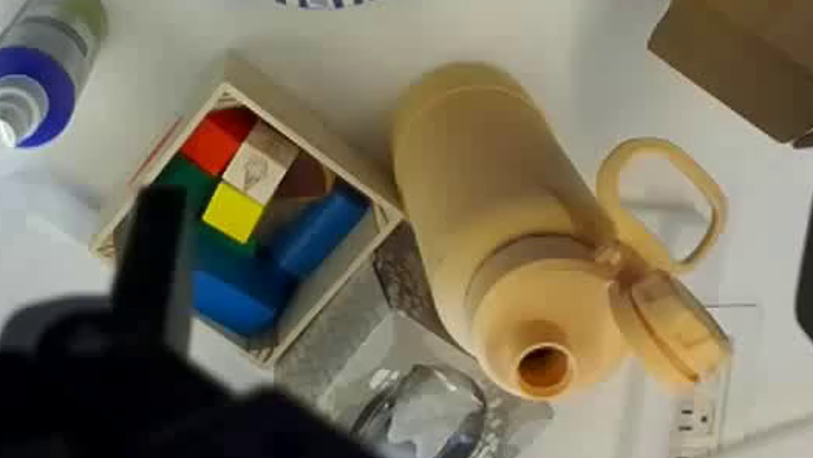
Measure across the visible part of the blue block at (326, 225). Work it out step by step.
Actual size ≈ 6.8 cm
Edges: (277, 268), (360, 196)
Apparent size = √((360 - 277)² + (268 - 196)²) = 110 px
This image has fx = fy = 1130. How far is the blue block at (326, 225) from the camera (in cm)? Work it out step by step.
Distance from the camera = focal length · actual size / apparent size = 1130 · 6.8 / 110 = 69.9 cm
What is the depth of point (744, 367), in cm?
76.2
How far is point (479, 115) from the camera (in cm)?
61.5
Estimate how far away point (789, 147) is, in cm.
70.4
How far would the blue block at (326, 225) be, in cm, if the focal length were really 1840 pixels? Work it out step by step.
Distance from the camera = focal length · actual size / apparent size = 1840 · 6.8 / 110 = 113.7 cm
